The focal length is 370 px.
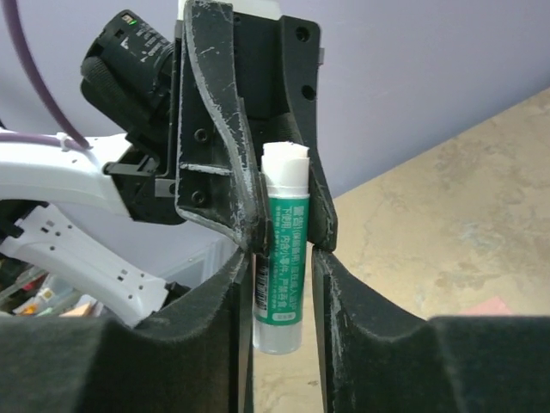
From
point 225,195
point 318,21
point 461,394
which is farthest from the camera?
point 318,21

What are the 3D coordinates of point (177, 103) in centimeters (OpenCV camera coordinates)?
(-5.0, -5.2, 19.2)

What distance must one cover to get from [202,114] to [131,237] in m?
0.719

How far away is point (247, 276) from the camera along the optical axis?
0.135 metres

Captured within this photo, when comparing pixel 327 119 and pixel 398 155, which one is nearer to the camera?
pixel 327 119

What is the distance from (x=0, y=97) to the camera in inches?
25.46

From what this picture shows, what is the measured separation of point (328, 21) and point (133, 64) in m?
0.445

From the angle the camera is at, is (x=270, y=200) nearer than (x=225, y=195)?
Yes

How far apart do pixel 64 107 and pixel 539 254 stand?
74.7cm

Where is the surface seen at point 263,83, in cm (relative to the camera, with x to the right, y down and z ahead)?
(-0.6, -6.2, 19.0)

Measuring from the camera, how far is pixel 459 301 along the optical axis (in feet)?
1.455

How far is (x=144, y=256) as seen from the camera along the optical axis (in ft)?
2.837

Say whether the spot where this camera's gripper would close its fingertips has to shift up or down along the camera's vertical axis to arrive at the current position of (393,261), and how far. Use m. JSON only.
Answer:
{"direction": "down", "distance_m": 0.053}

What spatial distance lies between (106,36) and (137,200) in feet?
0.424

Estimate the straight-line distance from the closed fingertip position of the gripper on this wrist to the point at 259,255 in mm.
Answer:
19

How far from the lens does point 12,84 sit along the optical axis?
634 millimetres

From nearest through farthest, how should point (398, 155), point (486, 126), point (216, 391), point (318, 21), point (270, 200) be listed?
point (216, 391) < point (270, 200) < point (318, 21) < point (486, 126) < point (398, 155)

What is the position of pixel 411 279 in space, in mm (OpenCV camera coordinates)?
(187, 100, 505)

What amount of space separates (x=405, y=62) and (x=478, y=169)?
221 millimetres

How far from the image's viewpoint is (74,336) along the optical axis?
3.6cm

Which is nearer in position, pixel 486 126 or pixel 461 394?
pixel 461 394

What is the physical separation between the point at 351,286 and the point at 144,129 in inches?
8.44

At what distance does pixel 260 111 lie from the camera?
0.622ft

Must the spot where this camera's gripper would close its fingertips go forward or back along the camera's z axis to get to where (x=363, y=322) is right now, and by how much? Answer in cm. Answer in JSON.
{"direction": "back", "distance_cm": 6.5}

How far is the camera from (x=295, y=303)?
134mm

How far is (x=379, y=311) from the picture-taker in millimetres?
90

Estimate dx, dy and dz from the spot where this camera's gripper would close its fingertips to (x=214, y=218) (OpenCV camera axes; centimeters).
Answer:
(-3.0, -2.3, 2.1)
